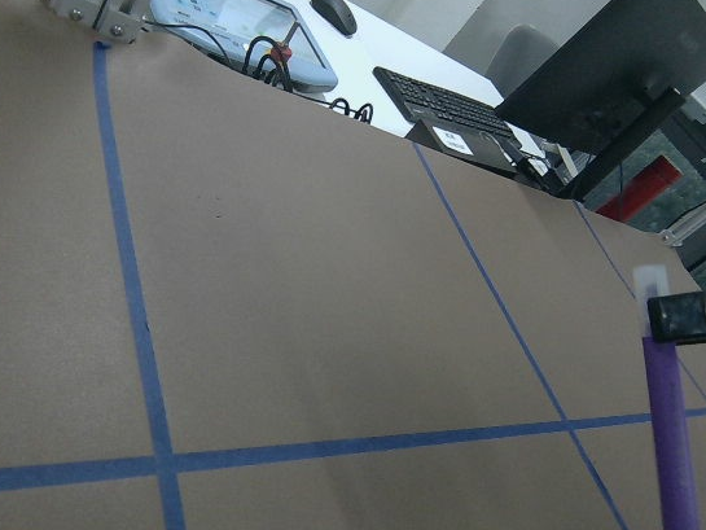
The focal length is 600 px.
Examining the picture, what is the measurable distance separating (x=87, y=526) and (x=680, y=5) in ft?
3.45

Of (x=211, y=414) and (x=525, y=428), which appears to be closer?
(x=211, y=414)

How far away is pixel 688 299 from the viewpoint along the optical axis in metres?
0.26

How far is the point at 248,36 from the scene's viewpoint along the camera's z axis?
860mm

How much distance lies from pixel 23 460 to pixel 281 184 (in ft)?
1.03

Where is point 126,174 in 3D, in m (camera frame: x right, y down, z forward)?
(-0.157, -0.063, 0.423)

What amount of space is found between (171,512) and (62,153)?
9.54 inches

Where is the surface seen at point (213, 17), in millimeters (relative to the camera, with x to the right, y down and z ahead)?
(-193, -342, 835)

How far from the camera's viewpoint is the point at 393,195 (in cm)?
64.6

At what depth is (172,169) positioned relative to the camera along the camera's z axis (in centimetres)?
45.7

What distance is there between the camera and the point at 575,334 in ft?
2.30

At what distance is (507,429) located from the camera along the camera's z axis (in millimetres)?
500

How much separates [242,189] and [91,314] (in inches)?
7.36

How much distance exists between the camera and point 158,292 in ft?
1.23

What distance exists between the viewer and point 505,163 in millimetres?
1079

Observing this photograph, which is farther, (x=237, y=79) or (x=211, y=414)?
(x=237, y=79)

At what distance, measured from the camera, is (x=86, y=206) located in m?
0.38

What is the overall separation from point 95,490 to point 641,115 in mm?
1075

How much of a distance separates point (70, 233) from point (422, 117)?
862 mm

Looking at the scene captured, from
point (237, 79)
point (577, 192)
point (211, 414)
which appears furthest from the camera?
point (577, 192)

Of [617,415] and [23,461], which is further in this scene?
[617,415]

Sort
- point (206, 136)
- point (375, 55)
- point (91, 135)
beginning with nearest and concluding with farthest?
point (91, 135), point (206, 136), point (375, 55)

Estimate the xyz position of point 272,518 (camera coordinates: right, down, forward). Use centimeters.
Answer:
(-4.3, 13.5, 32.3)
